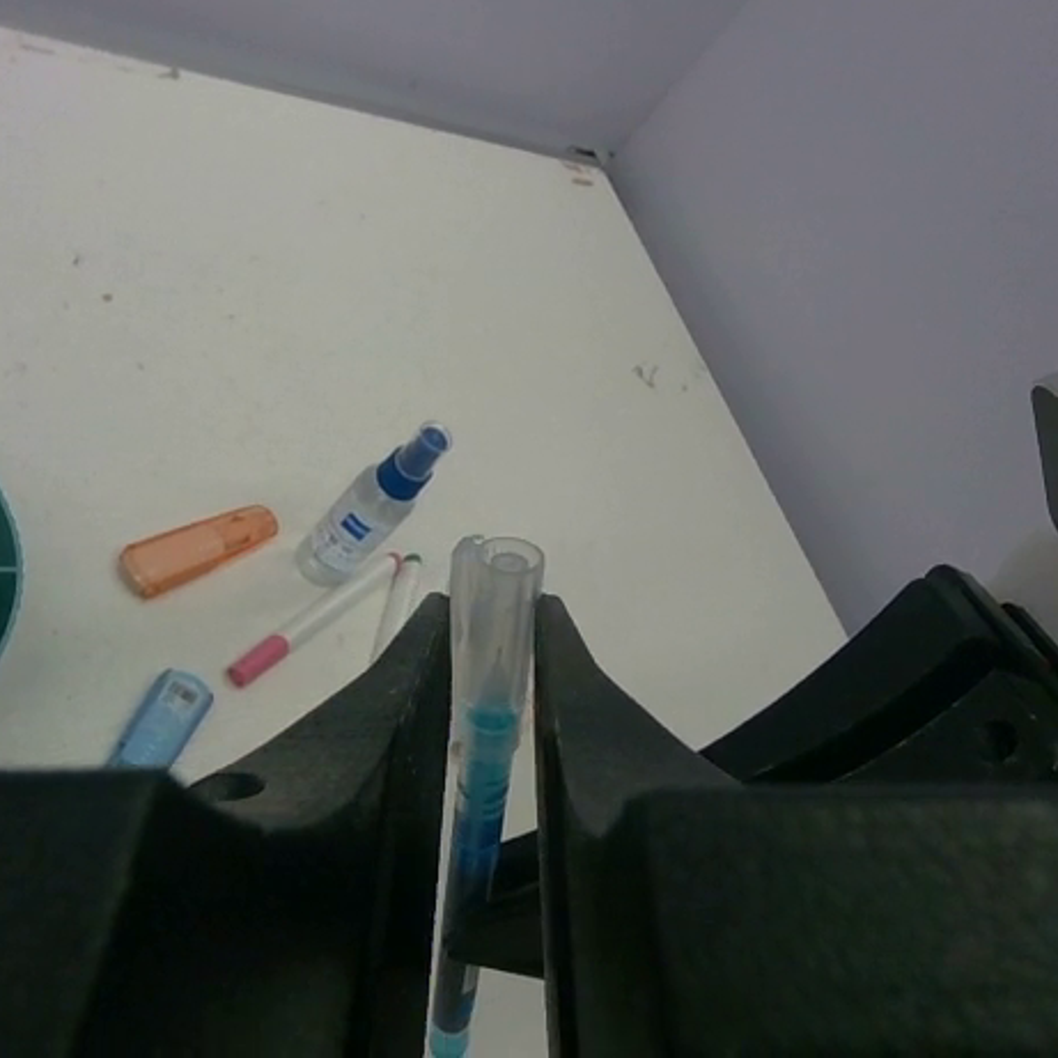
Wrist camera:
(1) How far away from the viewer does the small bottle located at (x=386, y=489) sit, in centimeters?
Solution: 42.8 centimeters.
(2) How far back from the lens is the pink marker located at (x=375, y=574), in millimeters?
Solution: 506 millimeters.
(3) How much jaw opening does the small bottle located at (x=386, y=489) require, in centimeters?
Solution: 3.0 centimeters.
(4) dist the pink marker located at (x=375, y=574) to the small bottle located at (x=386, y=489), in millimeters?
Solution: 93 millimeters.
